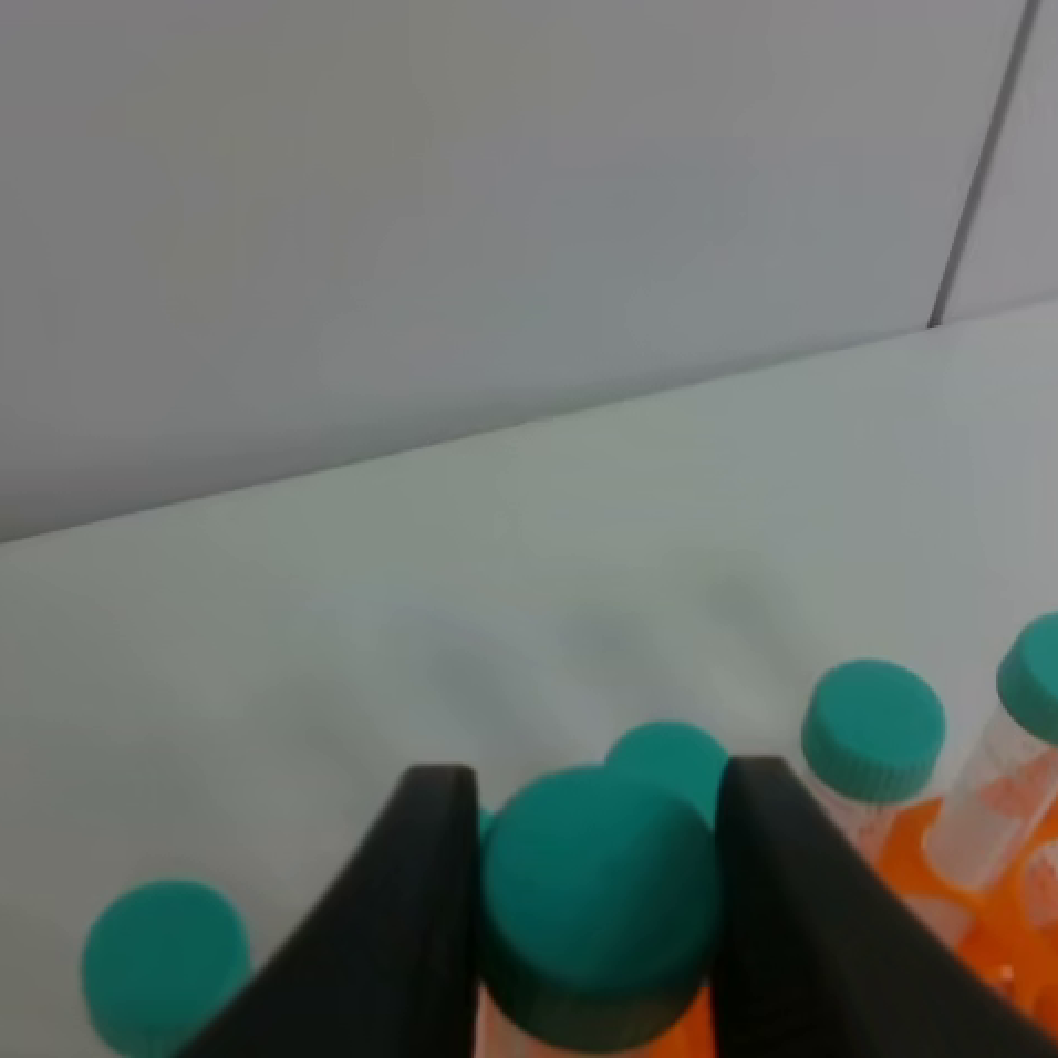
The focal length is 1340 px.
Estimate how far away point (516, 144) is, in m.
0.36
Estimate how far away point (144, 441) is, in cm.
38.3
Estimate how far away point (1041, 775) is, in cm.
22.4
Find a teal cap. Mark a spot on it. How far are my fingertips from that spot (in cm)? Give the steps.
Where the fingertips would meet: pixel (600, 862), depth ≈ 12.4 cm
Teal cap: pixel (598, 859), depth ≈ 10.7 cm
Ahead = object depth − fingertip depth = 10.7 − 12.4 = -1.7 cm
Right of the fingertips ≈ -0.1 cm
Down from the fingertips ≈ -0.4 cm
Straight-line distance = √(ahead² + right² + down²) = √((-1.7)² + (-0.1)² + (-0.4)²) = 1.7 cm
